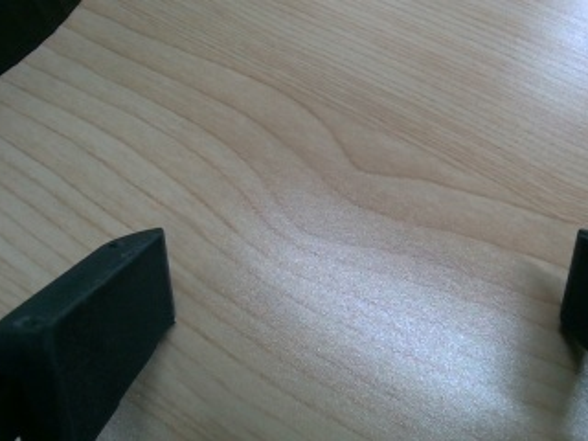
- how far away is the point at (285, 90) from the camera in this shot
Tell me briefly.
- 12.9 cm or so.
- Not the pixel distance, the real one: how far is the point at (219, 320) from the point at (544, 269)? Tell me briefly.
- Best guess: 8.3 cm.
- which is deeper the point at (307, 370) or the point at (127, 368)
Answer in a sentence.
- The point at (307, 370), it's more distant.
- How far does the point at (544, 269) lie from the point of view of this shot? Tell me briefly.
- Roughly 9.7 cm from the viewpoint.
